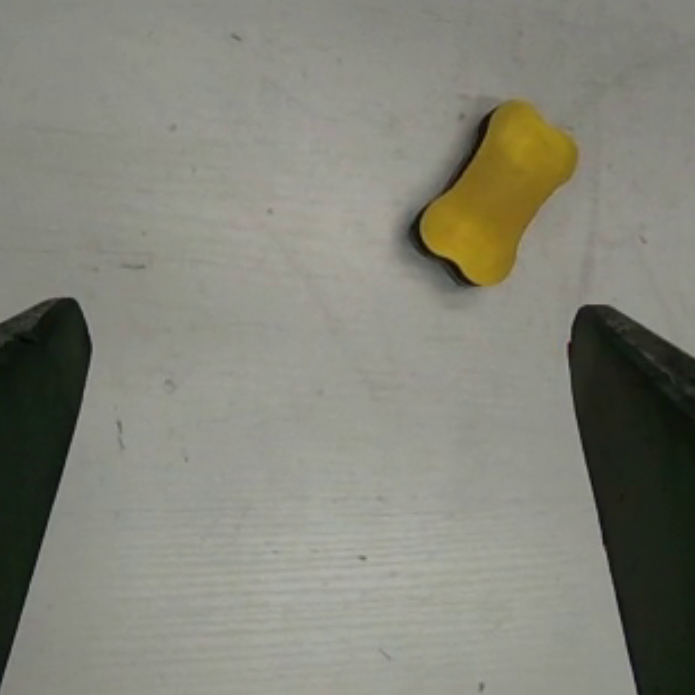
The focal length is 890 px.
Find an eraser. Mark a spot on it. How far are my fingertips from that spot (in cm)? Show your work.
Where the fingertips would meet: pixel (323, 323), depth ≈ 14.9 cm
Eraser: pixel (497, 192), depth ≈ 33.8 cm
Forward = object depth - fingertip depth = 33.8 - 14.9 = 18.9 cm
Right of the fingertips ≈ 5.9 cm
Down from the fingertips ≈ -2.8 cm
Total distance = sqrt(forward^2 + right^2 + down^2) = sqrt(18.9^2 + 5.9^2 + (-2.8)^2) = 20.0 cm
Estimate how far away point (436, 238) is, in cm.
33.1
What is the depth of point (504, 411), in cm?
34.8
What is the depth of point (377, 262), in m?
0.342
